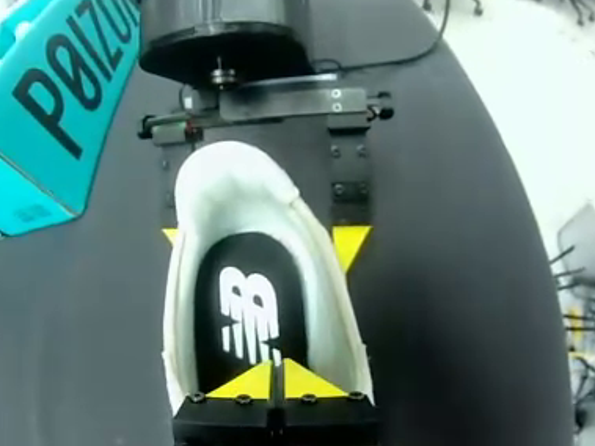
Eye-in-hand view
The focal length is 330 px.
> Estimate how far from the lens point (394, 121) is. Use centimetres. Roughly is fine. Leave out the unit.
27
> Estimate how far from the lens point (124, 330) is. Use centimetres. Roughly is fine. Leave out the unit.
22
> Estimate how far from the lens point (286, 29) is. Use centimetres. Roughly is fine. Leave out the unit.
10
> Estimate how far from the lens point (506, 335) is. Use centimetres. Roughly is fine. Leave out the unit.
18
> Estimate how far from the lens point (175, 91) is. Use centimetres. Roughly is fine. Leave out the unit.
33
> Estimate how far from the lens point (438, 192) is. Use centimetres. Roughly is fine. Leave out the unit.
23
